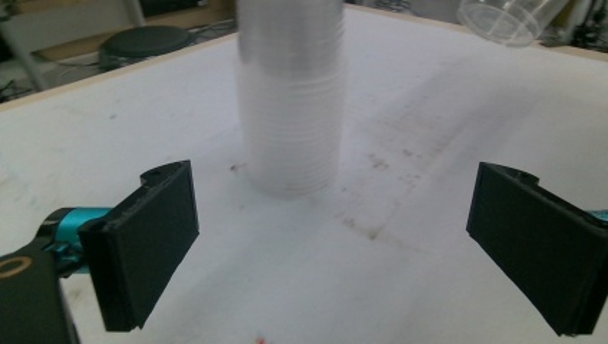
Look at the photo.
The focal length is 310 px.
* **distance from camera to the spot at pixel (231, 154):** 263 mm
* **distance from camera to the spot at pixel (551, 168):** 255 mm
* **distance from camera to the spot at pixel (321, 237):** 198 mm
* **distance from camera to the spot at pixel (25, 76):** 1675 mm
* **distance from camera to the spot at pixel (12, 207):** 215 mm
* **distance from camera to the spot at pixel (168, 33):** 1139 mm
